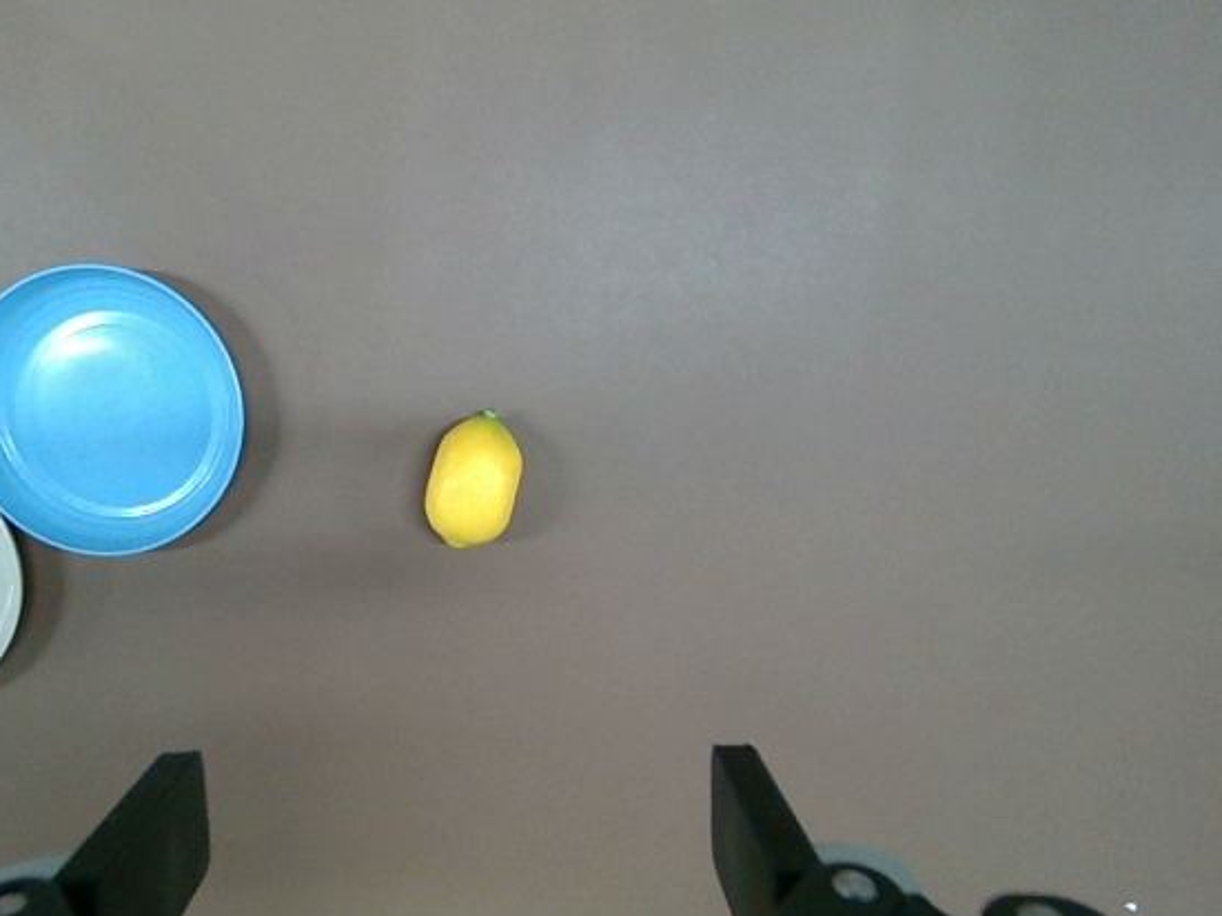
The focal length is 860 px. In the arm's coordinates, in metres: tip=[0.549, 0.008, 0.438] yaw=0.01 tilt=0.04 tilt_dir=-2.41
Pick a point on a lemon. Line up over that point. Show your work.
Lemon: pixel (473, 480)
Where the gripper would land: (512, 453)
Error right in the image ~ -0.024 m
Error up in the image ~ -0.015 m
Image right, in the arm's axes = (cos(yaw), sin(yaw)) = (cos(0.01), sin(0.01)) = (1.000, 0.010)
Image up, in the arm's axes = (-sin(yaw), cos(yaw)) = (-0.010, 1.000)
Move = error right * image right + error up * image up = -0.024 * (1.000, 0.010) + (-0.015) * (-0.010, 1.000) = (-0.024, -0.015) m
Target = tip + move = (0.549, 0.008) + (-0.024, -0.015) = (0.525, -0.007) m
Length of the move = sqrt((-0.024)**2 + (-0.015)**2) = 0.028 m
Lined up before moving (within 0.02 m)? 0.028 >= 0.02, so no
